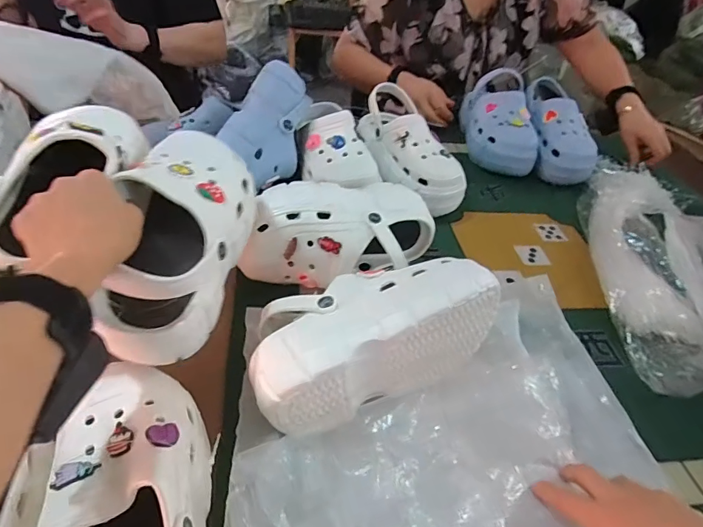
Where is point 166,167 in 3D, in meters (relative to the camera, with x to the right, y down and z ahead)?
(-0.170, -0.088, 0.408)

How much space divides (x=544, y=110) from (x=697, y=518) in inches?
29.75

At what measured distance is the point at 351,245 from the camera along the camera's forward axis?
528 millimetres

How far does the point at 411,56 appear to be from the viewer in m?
1.11

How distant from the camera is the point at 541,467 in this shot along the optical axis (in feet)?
1.36

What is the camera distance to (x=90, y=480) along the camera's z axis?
11.86 inches

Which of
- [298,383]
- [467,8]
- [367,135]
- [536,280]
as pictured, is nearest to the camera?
[298,383]

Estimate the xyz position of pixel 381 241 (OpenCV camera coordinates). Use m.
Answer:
(0.035, -0.026, 0.518)

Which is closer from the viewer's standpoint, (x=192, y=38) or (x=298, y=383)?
(x=298, y=383)

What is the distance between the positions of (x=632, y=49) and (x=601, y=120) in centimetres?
177.4

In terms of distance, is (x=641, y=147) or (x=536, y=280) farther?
(x=641, y=147)

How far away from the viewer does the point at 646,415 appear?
508mm

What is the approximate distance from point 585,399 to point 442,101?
0.67 m

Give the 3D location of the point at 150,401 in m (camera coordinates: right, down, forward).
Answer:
(-0.162, 0.111, 0.358)

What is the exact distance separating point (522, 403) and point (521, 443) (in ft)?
0.14

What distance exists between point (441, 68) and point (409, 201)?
68.2cm

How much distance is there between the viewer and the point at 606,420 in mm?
456

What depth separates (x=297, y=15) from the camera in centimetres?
252.1

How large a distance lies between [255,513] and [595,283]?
535 millimetres

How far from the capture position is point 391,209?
0.54 meters

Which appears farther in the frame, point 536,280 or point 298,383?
point 536,280

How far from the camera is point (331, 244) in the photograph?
522 millimetres

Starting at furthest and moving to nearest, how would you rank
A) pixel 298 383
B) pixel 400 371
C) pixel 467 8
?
pixel 467 8 → pixel 400 371 → pixel 298 383
